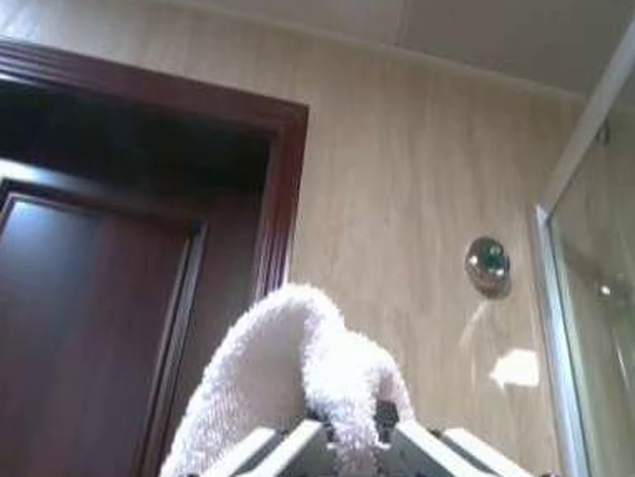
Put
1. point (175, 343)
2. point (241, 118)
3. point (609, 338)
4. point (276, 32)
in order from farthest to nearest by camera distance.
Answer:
point (276, 32) > point (241, 118) > point (175, 343) > point (609, 338)

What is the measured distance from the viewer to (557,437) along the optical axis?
93.4 centimetres

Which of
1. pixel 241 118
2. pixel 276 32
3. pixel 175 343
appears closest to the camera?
pixel 175 343

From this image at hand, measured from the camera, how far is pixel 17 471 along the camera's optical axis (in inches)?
34.68

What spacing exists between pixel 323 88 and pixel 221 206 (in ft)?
1.04

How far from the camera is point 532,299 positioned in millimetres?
1071

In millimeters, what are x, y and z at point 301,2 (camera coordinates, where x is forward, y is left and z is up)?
(1288, 37, 423)

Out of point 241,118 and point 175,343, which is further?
point 241,118

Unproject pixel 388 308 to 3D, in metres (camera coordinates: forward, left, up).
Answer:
(1.011, -0.134, -0.099)

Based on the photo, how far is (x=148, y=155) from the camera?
1188mm

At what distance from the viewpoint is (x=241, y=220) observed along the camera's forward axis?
1175mm

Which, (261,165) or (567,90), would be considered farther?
(567,90)

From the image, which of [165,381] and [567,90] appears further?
[567,90]

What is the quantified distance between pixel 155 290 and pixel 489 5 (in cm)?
89.4

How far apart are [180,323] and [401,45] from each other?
74.2 cm

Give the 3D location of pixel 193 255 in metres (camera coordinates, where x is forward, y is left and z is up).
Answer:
(1.123, 0.257, -0.026)

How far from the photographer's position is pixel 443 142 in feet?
4.10

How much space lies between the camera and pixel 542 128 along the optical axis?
52.26 inches

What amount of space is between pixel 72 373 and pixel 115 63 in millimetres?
503

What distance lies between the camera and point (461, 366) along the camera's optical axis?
976mm

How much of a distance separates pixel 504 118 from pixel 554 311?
0.44m

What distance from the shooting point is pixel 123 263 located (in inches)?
43.00

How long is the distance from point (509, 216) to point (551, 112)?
13.19 inches
